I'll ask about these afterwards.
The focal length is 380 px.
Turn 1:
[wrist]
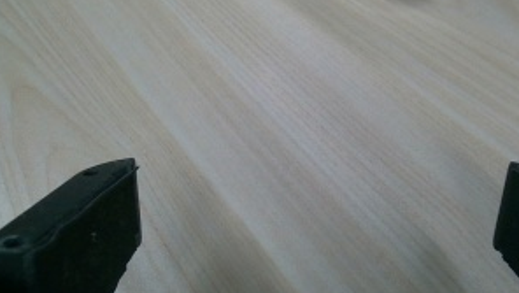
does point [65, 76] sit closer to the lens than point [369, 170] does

Nope.

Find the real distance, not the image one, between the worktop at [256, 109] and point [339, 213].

0.049 metres.

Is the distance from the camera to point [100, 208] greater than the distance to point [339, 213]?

Nope.

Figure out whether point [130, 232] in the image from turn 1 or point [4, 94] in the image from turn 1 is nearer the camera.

Point [130, 232] in the image from turn 1.

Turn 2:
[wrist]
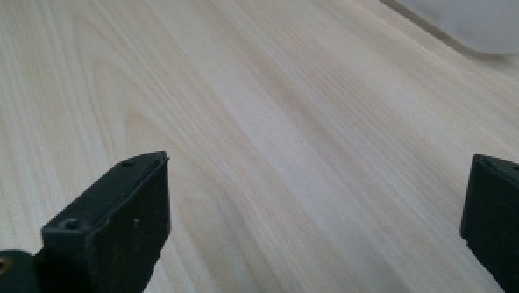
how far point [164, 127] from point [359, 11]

0.117 metres.

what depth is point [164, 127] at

0.166 metres.

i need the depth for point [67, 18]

0.214 metres.

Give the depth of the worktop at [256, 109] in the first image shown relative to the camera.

0.142 metres.

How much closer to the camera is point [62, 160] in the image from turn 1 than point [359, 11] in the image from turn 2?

0.058 metres.

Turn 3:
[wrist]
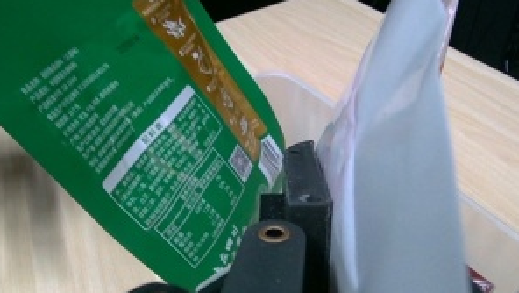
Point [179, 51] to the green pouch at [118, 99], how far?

0.058 metres.

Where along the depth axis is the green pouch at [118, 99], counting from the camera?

0.198 metres.

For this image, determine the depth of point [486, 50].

1.300 metres.

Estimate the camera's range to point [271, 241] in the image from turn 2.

0.134 metres.

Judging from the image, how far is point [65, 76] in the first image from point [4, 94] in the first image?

0.025 metres.

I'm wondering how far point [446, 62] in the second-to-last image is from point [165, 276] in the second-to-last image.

0.151 metres.

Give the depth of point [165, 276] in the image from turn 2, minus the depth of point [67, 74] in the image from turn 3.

-0.047 metres.

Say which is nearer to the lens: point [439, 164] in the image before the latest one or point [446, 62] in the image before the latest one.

Point [439, 164] in the image before the latest one.

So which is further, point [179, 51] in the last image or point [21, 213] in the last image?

Point [21, 213] in the last image.

